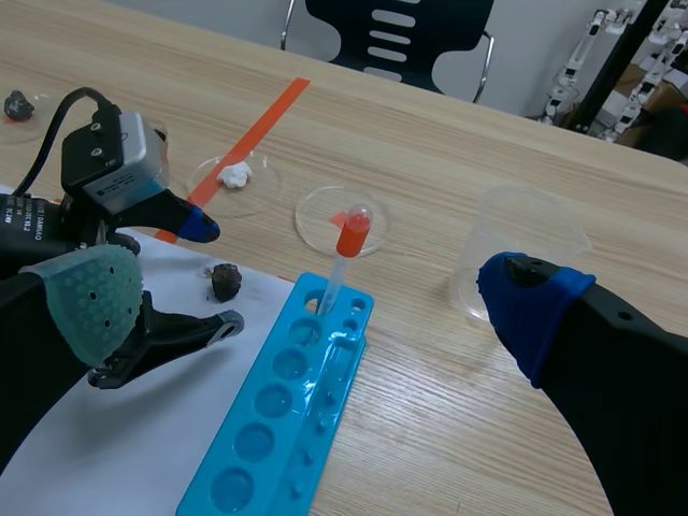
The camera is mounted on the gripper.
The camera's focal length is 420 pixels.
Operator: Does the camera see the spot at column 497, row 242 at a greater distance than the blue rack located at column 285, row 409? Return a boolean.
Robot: True
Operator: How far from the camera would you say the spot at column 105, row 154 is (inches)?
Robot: 8.0 inches or so.
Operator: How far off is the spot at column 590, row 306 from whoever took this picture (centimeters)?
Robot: Looks like 7.9 centimeters.
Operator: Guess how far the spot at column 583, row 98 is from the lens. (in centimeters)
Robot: Approximately 174.5 centimeters.
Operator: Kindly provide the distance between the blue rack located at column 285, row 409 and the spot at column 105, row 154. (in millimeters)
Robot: roughly 156 millimeters
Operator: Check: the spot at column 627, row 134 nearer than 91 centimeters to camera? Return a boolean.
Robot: False
